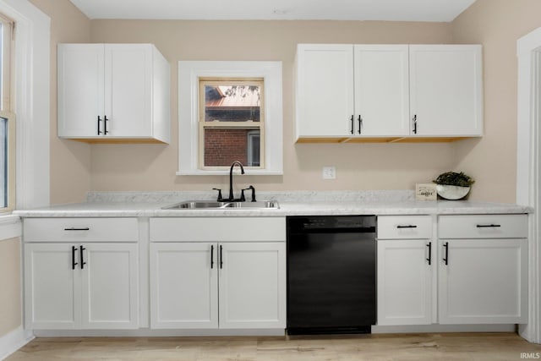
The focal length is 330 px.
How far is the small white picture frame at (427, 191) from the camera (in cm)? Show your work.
Endpoints: (415, 191), (437, 191)
True span ≈ 18.8 cm
Span in the image = 437 - 415 = 22 px
Distance = focal length · true span / span in the image = 330 · 18.8 / 22 = 282.0 cm
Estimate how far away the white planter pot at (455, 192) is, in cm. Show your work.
Endpoints: (435, 187), (470, 190)
True span ≈ 28.6 cm
Span in the image = √((470 - 435)² + (190 - 187)²) = 35 px
Distance = focal length · true span / span in the image = 330 · 28.6 / 35 = 269.7 cm
